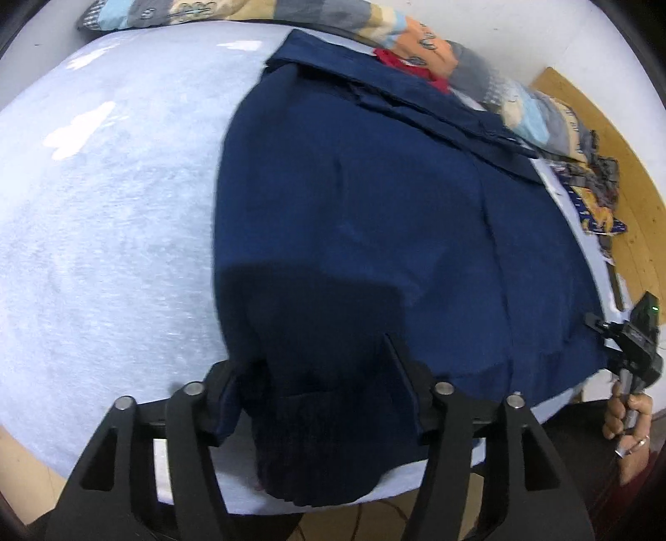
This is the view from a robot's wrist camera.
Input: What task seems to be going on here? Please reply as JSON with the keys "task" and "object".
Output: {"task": "handling or folding a piece of cloth", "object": "dark navy fabric item"}
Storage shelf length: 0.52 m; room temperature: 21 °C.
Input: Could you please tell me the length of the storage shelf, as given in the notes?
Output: The storage shelf is 0.52 m long.
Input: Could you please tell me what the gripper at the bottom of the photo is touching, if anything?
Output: Dark navy fabric.
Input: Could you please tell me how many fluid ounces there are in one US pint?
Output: There are 16 US fluid ounces in one US pint.
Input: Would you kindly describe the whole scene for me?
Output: A dark navy piece of fabric is spread over a pale, light blue-grey surface, with black gripper parts at the bottom edge of the view. Colourful patterned cloth lies along the far side, with a bit of red fabric near it. On the right, a person's hand is holding a black device.
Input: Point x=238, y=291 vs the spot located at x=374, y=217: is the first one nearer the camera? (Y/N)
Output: Y
